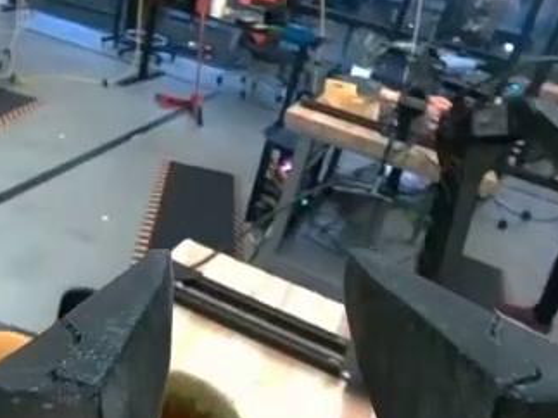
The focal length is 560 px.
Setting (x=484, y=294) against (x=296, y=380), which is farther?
(x=484, y=294)

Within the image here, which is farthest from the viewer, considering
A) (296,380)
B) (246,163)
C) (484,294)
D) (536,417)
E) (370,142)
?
(246,163)

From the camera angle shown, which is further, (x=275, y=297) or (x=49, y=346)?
(x=275, y=297)

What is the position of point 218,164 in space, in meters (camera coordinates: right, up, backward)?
(-0.399, 0.285, -3.567)

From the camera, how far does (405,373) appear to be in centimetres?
8.5

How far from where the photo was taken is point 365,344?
0.323ft

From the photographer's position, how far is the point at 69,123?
3.466 meters

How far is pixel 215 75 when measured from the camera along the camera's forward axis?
16.461 ft

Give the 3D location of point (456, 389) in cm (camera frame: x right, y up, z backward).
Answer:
(2.1, -2.2, -7.2)

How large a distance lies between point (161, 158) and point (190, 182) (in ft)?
1.083

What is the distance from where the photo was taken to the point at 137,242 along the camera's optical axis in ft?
8.109

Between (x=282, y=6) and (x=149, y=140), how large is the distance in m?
1.838

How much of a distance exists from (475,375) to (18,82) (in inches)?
170.86

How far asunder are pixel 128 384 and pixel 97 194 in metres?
2.830

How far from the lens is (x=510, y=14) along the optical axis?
460.1 centimetres

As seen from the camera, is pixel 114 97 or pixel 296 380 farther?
pixel 114 97

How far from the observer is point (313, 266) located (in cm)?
264.4

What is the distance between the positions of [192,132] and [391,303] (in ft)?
12.992

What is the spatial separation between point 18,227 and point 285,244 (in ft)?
4.072

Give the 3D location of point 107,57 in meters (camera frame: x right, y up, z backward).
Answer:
(-1.616, 1.424, -5.035)

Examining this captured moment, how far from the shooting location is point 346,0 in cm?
483.4

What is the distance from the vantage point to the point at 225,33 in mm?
4932

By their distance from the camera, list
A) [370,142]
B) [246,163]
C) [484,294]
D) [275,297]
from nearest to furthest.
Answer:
[275,297] → [370,142] → [484,294] → [246,163]
